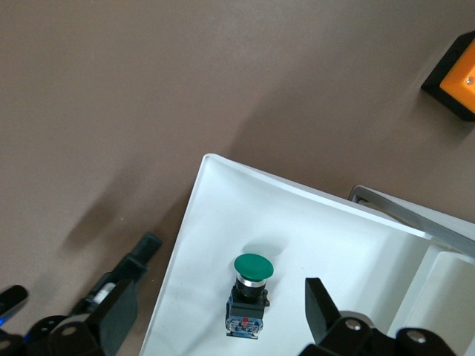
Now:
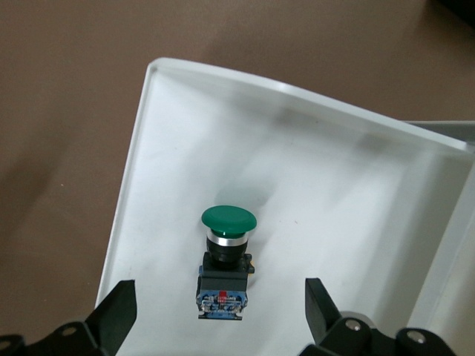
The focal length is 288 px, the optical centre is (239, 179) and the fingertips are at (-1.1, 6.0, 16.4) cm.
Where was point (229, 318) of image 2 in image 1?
[249, 337]
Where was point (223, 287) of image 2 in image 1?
[245, 315]
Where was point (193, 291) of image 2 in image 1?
[222, 313]
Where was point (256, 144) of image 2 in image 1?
[276, 211]
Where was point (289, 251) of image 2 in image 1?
[296, 289]
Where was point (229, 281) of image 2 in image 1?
[250, 310]
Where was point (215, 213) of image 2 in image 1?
[244, 262]
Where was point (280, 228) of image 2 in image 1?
[290, 271]
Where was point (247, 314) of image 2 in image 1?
[262, 335]
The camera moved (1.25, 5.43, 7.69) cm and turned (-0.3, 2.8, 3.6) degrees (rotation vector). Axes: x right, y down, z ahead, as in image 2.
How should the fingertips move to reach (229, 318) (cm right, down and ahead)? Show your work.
Same point in image 1: (249, 337)
Lens distortion: small
Corrected for the turn = (249, 337) rotated by (0.3, -2.8, -3.6) degrees = (245, 334)
Disparity in x = 245 - 229 = 16 px
Pixels from centre = 245 - 239 = 6 px
Depth = (focal length * move right - pixels from centre * move ahead) / disparity = (288 * 1.25 - 6 * 7.69) / 16 = (360 - 46.14) / 16 = 313.86 / 16 = 19.6 cm
Right of the camera = (x - centre x) * depth / focal length = (229 - 239) * 19.6 / 288 = -0.7 cm
Down from the camera = (y - centre y) * depth / focal length = (318 - 179) * 19.6 / 288 = 9.5 cm
From the fingertips = (right, down, depth) - fingertips = (-0.7, 9.5, 19.6) - (-1.1, 6.0, 16.4) = (0.4, 3.5, 3.2) cm
Between the fingers? no
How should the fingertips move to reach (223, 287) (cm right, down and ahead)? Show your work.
Same point in image 1: (245, 315)
Lens distortion: small
Corrected for the turn = (245, 315) rotated by (0.3, -2.8, -3.6) degrees = (239, 313)
Disparity in y = 313 - 287 = 26 px
Pixels from centre = 313 - 179 = 134 px
Depth = (focal length * move down - pixels from centre * move ahead) / disparity = (288 * 5.43 - 134 * 7.69) / 26 = (1563.84 - 1030.46) / 26 = 533.38 / 26 = 20.5 cm
Right of the camera = (x - centre x) * depth / focal length = (223 - 239) * 20.5 / 288 = -1.1 cm
Down from the camera = (y - centre y) * depth / focal length = (287 - 179) * 20.5 / 288 = 7.7 cm
From the fingertips = (right, down, depth) - fingertips = (-1.1, 7.7, 20.5) - (-1.1, 6.0, 16.4) = (0.0, 1.7, 4.1) cm
Between the fingers? no
